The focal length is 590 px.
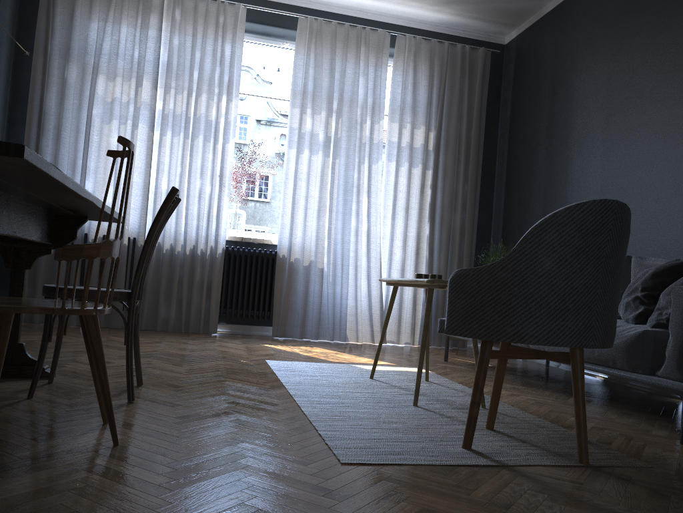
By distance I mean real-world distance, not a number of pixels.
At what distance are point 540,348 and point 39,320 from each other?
3.74 metres

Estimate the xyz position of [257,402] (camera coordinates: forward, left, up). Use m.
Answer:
(2.34, 0.33, -0.54)

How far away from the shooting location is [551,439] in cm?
209

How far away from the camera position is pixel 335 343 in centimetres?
500

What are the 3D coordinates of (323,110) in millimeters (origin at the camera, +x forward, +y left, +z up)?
(5159, 154, 1354)

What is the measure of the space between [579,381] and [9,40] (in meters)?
4.86

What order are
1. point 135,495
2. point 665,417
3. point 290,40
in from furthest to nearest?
point 290,40 > point 665,417 > point 135,495

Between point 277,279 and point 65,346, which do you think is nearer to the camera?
point 65,346

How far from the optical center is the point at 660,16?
3.74 meters

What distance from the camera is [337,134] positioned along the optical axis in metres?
5.13

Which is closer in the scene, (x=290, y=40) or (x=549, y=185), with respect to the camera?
(x=549, y=185)

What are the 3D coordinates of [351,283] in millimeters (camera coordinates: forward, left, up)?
(5145, -90, -153)

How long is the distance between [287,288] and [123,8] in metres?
2.64

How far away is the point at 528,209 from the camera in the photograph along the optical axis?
508 centimetres

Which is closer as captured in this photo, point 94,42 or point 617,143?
point 617,143

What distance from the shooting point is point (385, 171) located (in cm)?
527

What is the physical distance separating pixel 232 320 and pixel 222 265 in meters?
0.51

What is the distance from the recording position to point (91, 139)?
4.75 metres

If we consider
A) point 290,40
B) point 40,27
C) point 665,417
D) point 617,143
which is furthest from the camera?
point 290,40

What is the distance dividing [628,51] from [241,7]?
9.96ft

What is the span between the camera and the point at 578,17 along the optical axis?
4.60 metres

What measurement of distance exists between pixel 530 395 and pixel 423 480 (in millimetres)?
1691

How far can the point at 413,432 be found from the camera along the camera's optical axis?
80.1 inches
